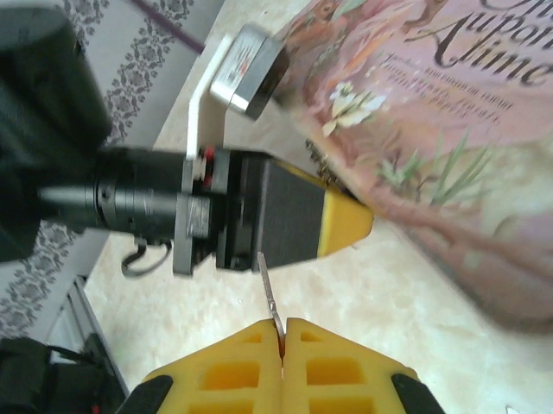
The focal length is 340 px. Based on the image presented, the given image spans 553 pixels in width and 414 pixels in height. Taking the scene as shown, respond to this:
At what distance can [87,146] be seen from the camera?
0.587 feet

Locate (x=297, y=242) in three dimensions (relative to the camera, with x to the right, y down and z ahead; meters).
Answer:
(0.011, 0.017, 0.177)

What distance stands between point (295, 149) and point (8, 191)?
0.25 m

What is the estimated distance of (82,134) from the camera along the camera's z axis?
173mm

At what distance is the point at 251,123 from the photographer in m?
0.45

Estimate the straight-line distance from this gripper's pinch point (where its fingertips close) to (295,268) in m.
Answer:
0.21

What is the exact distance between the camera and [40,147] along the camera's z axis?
0.16 metres

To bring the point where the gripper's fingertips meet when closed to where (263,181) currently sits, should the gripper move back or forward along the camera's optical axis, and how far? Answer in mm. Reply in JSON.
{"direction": "forward", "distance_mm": 81}

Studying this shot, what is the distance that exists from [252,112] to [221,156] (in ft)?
0.12

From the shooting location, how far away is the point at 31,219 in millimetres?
204

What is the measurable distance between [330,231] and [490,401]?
0.407 ft

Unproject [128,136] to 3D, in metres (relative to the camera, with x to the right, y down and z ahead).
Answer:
(-0.312, -0.156, 0.712)

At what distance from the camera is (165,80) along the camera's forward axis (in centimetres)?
73.2

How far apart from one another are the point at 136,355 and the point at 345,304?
1.038 ft

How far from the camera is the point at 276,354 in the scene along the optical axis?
0.236ft

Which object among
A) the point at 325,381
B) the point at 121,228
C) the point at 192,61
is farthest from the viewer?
the point at 192,61

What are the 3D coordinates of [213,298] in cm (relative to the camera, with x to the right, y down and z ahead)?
(-6.8, 9.6, 36.9)

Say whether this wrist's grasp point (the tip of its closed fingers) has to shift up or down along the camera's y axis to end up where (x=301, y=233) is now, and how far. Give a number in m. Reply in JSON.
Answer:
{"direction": "up", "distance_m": 0.024}

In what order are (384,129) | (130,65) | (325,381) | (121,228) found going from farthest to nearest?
1. (130,65)
2. (121,228)
3. (384,129)
4. (325,381)

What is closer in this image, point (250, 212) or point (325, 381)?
point (325, 381)

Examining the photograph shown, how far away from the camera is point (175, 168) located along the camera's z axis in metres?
0.19

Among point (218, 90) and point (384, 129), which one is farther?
point (218, 90)

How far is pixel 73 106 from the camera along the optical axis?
16.1 centimetres

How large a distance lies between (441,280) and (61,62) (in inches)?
9.39

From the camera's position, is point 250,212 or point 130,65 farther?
point 130,65

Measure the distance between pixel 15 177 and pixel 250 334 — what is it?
0.605 feet

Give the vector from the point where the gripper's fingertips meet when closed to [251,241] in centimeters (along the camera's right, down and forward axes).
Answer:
(-1.5, -1.8, 9.3)
